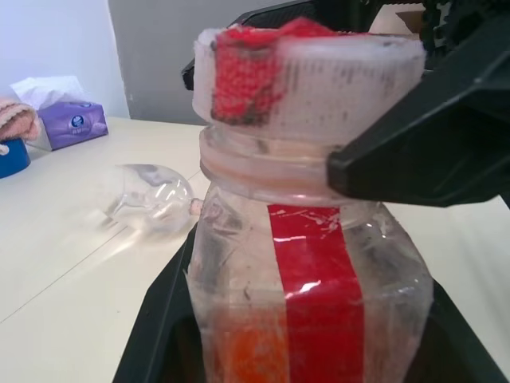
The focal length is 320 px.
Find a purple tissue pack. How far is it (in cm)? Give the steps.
Location: (69, 124)
Edges: (59, 102), (71, 144)
Span in pixels = sqrt((71 - 59)^2 + (144 - 102)^2) = 44 px
Physical span ≈ 8.4 cm
Depth = focal length * physical span / span in pixels = 320 * 8.4 / 44 = 61.1 cm
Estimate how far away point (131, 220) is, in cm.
32.8
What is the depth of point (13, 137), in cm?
49.4
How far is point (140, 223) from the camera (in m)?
0.327
